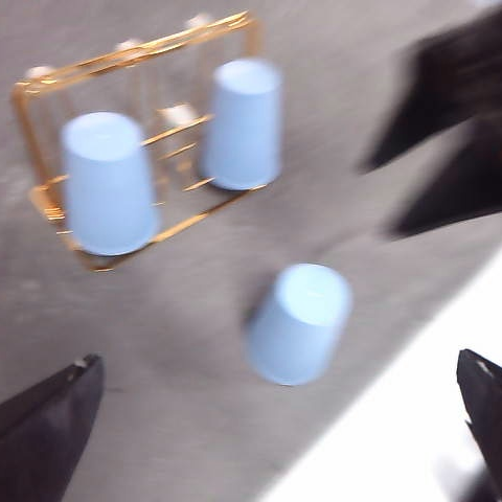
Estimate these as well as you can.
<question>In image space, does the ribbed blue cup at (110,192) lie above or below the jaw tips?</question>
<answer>In the image, the ribbed blue cup at (110,192) is above the jaw tips.</answer>
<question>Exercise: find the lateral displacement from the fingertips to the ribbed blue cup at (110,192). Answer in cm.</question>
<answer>About 14.0 cm to the left, I think.</answer>
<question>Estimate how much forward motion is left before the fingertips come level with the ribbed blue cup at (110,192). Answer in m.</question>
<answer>Approx. 0.274 m.</answer>
